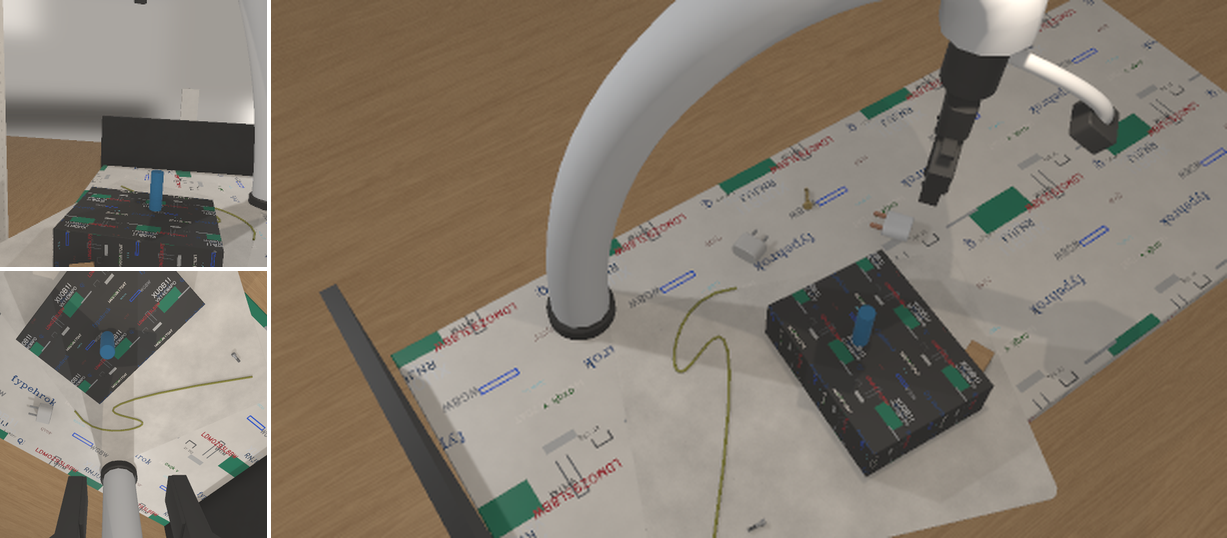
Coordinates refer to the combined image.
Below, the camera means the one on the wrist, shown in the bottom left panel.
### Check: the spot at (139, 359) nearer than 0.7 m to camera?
yes

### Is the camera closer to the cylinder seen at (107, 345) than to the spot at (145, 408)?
yes

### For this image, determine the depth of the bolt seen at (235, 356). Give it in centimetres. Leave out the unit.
53.5

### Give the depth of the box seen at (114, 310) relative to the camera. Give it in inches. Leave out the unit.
16.1

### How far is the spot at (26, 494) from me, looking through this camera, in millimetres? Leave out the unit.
1768

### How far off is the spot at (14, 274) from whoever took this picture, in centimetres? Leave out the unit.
43.0

